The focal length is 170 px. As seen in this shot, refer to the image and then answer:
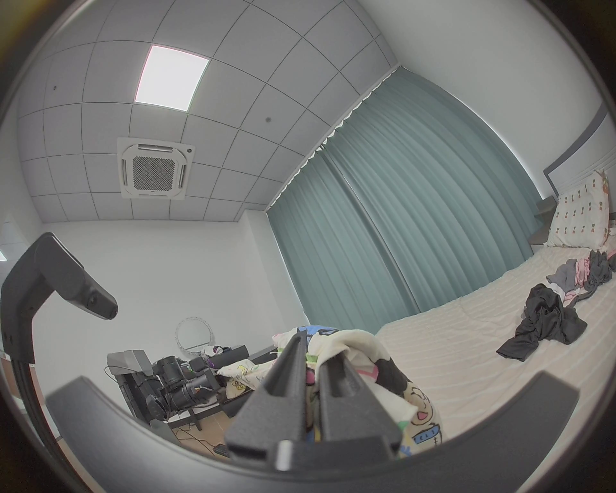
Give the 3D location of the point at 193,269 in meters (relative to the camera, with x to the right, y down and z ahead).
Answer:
(-1.753, 0.354, 2.247)

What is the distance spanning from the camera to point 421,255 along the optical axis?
4.869 ft

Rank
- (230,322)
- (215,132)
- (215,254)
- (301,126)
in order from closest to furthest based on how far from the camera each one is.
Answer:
1. (215,132)
2. (301,126)
3. (230,322)
4. (215,254)

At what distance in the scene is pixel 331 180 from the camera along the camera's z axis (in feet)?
7.248

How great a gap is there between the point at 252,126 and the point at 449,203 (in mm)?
2299

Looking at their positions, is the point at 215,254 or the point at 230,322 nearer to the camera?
the point at 230,322

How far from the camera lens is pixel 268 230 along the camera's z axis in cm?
310.8

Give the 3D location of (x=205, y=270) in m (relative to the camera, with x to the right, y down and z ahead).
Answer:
(-1.612, 0.374, 2.371)

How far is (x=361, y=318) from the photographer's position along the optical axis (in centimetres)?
197.4

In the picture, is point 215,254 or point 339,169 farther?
point 215,254

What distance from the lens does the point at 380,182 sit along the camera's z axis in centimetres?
174.4

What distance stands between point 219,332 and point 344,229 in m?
2.245

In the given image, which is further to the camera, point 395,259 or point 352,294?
point 352,294

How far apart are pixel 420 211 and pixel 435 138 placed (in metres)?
0.817

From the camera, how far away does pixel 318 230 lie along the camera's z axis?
2.406 metres

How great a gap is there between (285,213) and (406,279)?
2170mm

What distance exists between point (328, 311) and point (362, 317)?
0.530 meters

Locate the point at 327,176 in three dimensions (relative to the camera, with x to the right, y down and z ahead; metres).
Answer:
(0.281, -0.998, 2.254)

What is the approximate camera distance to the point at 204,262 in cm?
241.7

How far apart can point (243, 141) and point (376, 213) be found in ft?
6.076

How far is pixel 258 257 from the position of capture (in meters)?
2.705

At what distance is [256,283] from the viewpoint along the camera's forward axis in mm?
2758

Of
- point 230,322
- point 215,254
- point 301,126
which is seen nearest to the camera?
point 301,126
